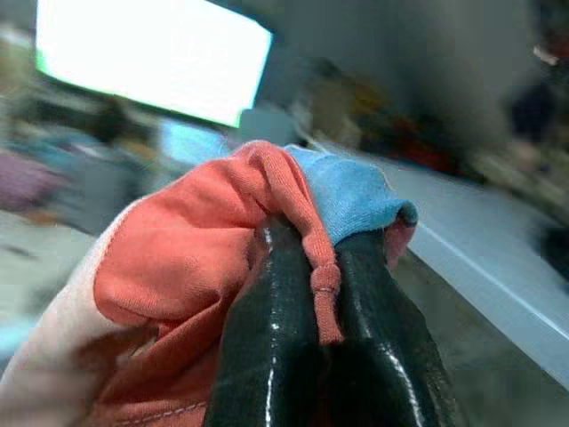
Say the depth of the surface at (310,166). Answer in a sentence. The surface at (310,166) sits 0.106 m from the camera.
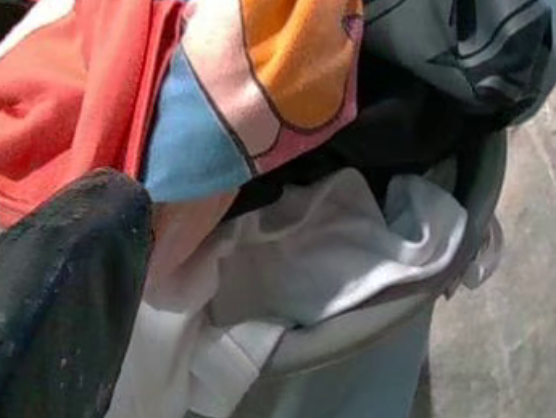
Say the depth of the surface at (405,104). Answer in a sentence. The surface at (405,104) sits 0.255 m from the camera.
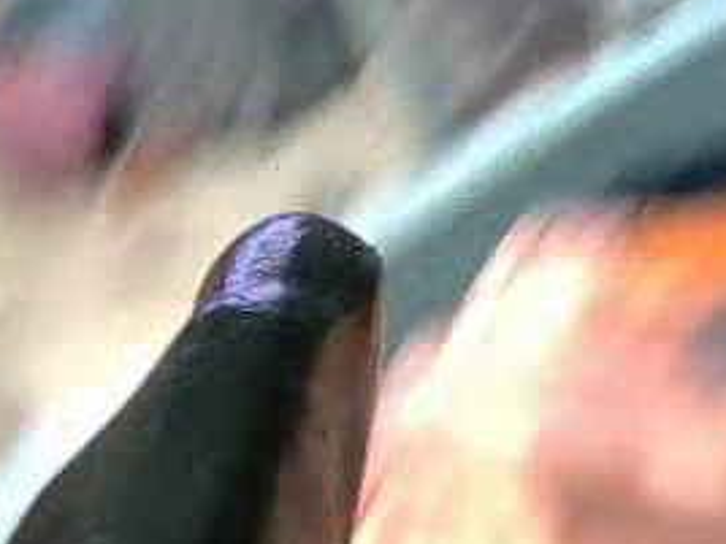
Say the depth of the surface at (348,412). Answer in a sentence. The surface at (348,412) sits 0.091 m from the camera.
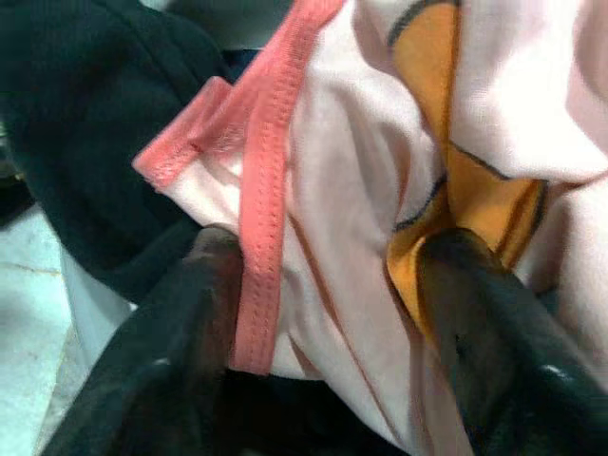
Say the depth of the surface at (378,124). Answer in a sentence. The surface at (378,124) sits 0.089 m from the camera.
